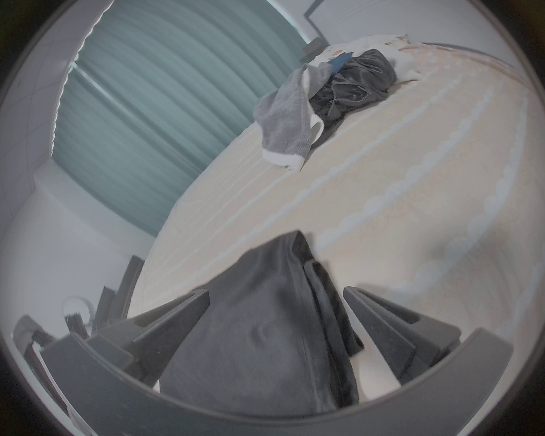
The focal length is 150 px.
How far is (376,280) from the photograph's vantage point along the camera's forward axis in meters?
0.091

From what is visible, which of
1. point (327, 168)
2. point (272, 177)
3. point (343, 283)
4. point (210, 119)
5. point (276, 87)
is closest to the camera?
point (343, 283)

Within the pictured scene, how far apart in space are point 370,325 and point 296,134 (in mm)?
262

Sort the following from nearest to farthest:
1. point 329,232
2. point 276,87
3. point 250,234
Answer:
point 329,232
point 250,234
point 276,87

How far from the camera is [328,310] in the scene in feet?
0.306

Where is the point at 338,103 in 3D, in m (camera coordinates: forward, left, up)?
(0.214, -0.121, 0.212)

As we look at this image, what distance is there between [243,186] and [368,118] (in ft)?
0.963

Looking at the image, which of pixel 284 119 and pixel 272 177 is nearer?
pixel 284 119

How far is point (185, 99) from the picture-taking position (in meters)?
1.018

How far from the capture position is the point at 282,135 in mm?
244

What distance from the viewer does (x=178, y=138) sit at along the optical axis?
1.259 m

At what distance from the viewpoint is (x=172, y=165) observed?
1.440 metres

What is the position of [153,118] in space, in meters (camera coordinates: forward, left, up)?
(1.048, 1.204, 1.015)

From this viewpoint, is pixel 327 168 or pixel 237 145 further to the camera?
pixel 237 145

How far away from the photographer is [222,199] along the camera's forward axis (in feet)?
1.313

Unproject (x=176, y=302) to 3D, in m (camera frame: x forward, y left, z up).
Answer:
(0.065, 0.052, -0.046)

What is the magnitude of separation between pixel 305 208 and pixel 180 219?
753mm

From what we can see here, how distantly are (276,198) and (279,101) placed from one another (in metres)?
0.190

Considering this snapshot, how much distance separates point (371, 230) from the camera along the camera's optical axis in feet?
0.372

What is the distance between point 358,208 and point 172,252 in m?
0.594

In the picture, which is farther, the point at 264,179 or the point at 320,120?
the point at 264,179

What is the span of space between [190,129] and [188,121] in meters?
0.092

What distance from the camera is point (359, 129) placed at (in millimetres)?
191
